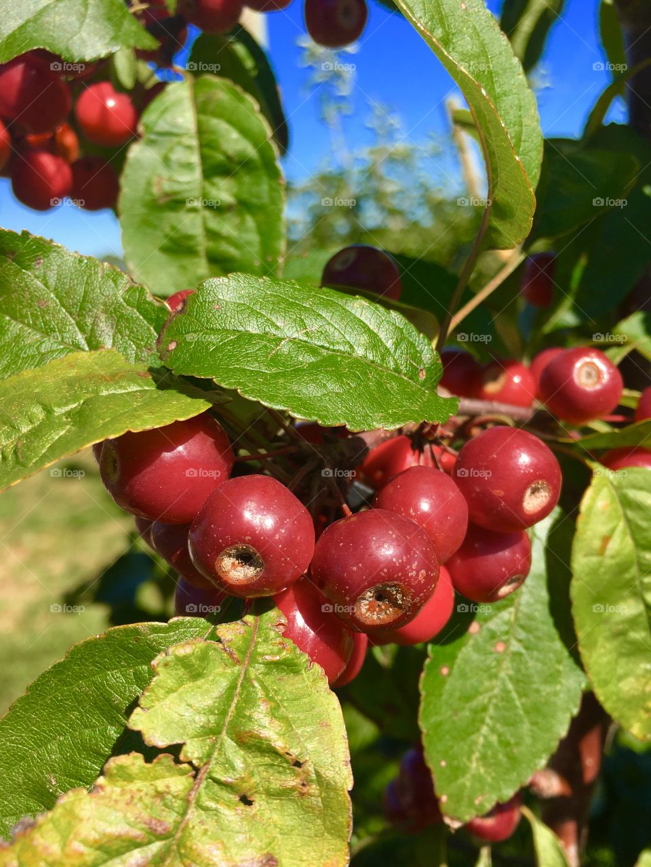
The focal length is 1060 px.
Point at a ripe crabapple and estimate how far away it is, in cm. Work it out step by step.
Location: (167, 468)
Edges: (107, 488), (230, 449)
Size in pixels = sqrt((230 - 107)**2 + (488 - 449)**2) = 129 px
Actual size ~ 2.2 cm
Distance = focal length * actual size / size in pixels = 1060 * 2.2 / 129 = 18.1 cm
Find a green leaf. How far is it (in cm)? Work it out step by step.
Location: (505, 693)
Edges: (456, 818), (560, 511)
Size in pixels = sqrt((560 - 456)**2 + (818 - 511)**2) = 324 px
Actual size ~ 6.8 cm
Distance = focal length * actual size / size in pixels = 1060 * 6.8 / 324 = 22.2 cm
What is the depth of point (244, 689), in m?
0.175
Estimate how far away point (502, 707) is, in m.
0.221
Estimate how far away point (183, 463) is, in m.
0.177
